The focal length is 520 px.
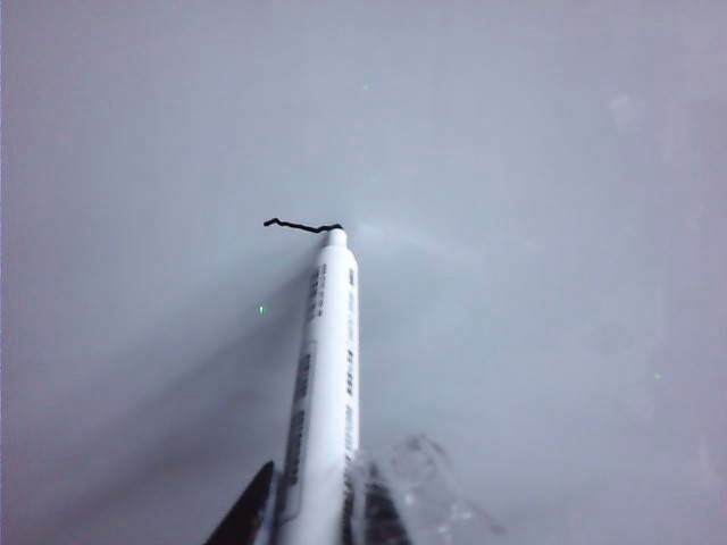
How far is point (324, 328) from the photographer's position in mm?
130

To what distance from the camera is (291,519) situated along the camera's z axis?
8.5cm

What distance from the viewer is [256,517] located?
8.1 cm

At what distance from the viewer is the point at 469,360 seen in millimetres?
182

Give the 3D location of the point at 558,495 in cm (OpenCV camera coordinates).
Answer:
(6.6, 7.9, 18.2)

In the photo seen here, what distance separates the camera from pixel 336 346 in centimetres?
12.5

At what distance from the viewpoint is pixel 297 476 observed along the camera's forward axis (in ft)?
0.305

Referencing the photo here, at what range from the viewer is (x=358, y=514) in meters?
0.084

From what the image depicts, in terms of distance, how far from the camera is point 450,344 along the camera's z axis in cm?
18.1
